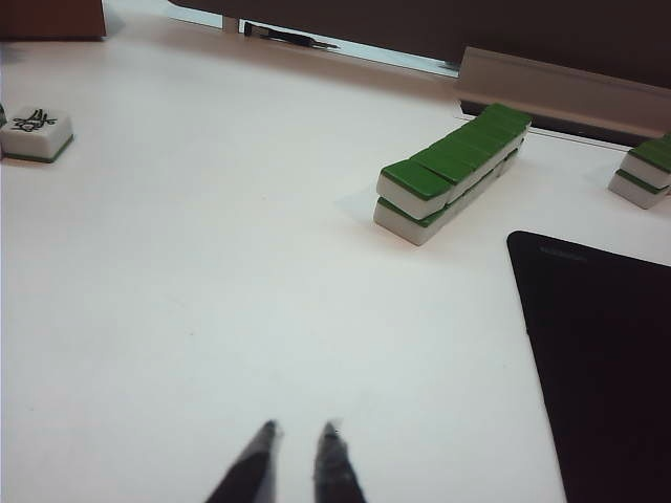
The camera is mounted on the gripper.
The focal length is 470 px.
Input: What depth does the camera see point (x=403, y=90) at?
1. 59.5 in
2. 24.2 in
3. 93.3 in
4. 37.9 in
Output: 2
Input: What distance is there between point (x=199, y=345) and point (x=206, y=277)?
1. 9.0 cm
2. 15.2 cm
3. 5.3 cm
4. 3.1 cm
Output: 3
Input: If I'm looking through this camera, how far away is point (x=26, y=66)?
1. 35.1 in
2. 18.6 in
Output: 2
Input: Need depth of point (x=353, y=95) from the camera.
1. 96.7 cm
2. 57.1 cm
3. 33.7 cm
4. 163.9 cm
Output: 2
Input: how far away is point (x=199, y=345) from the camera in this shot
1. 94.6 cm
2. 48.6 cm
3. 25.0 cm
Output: 3
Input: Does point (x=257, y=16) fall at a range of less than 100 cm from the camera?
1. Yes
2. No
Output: 1
